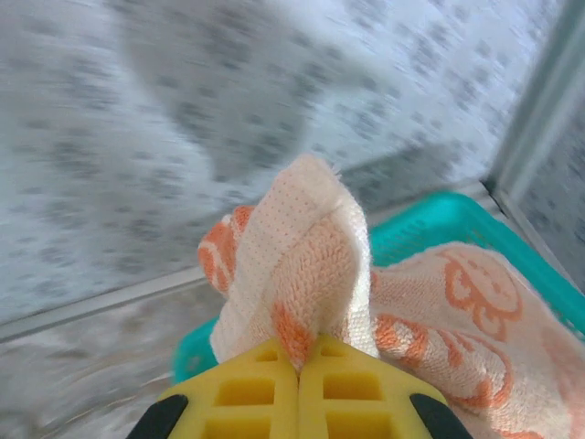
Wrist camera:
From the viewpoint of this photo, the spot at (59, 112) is twenty-nine centimetres away.
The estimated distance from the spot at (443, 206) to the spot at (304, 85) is nineteen centimetres.
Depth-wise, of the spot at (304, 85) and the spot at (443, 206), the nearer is the spot at (304, 85).
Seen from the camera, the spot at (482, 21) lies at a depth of thirty-two centimetres.
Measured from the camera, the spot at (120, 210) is forty centimetres away.
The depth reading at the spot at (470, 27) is thirty-two centimetres.
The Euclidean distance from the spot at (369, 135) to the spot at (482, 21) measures fifteen centimetres.
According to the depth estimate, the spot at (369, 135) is forty centimetres from the camera.
